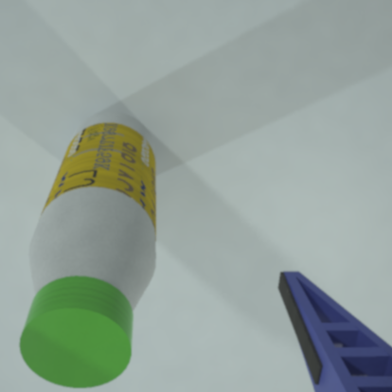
1. Estimate the left/right move needed to align the gripper with the bottle. No need to be exact. Spell it out.
Left: seven millimetres
